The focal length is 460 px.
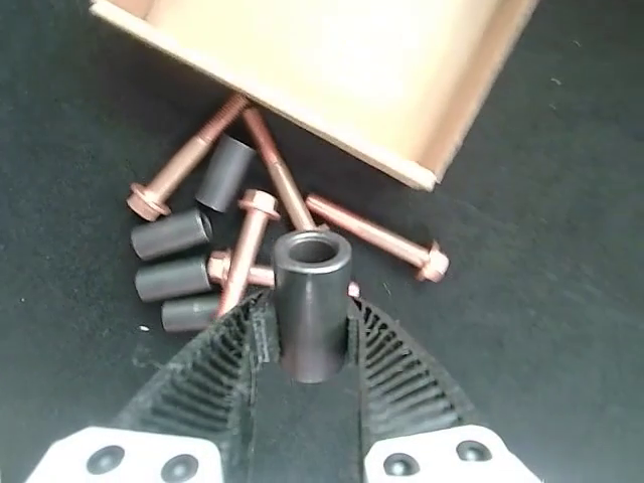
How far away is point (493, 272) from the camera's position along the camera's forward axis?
246mm

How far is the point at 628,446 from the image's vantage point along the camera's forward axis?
0.856 feet

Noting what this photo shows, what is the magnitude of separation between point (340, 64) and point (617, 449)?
0.264 metres

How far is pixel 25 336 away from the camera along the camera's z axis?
242mm

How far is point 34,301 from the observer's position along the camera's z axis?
0.240 meters

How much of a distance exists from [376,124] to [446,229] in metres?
0.067

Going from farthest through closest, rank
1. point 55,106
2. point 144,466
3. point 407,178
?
point 55,106 > point 407,178 > point 144,466

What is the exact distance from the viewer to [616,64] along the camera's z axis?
23.6cm

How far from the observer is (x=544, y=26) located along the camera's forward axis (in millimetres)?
233

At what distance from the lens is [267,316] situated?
0.117 meters

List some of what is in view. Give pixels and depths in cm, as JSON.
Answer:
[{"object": "bolts", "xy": [377, 236], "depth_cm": 22.9}]

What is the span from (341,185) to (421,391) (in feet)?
0.519

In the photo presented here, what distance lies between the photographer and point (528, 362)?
0.827ft

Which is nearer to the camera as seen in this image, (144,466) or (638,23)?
(144,466)

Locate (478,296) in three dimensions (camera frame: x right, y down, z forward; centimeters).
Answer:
(8.7, 3.3, 24.7)

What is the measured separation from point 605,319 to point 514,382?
2.38 inches

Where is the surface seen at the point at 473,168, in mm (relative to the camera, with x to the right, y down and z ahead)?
(82, -35, 240)

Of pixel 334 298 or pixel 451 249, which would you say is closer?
pixel 334 298
